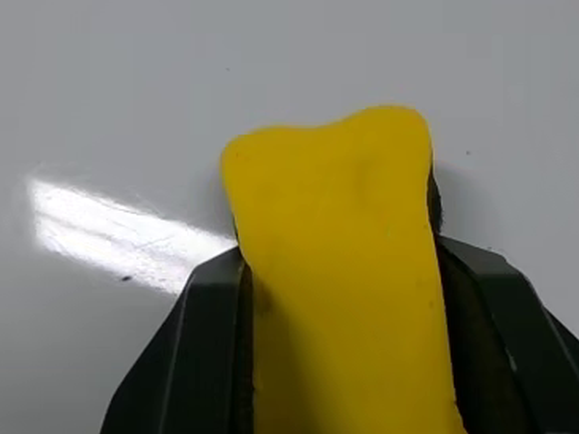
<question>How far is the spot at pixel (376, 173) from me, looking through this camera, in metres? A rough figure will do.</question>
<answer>approx. 0.10 m</answer>
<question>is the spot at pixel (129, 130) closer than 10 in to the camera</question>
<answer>yes</answer>
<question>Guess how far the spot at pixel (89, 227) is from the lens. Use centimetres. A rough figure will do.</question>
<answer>approx. 12 cm</answer>
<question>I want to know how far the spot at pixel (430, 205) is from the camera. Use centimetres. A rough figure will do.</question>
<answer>approx. 10 cm</answer>
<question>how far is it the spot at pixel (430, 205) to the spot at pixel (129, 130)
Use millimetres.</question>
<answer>approx. 61 mm</answer>
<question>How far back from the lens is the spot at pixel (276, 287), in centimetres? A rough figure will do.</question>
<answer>approx. 9 cm</answer>
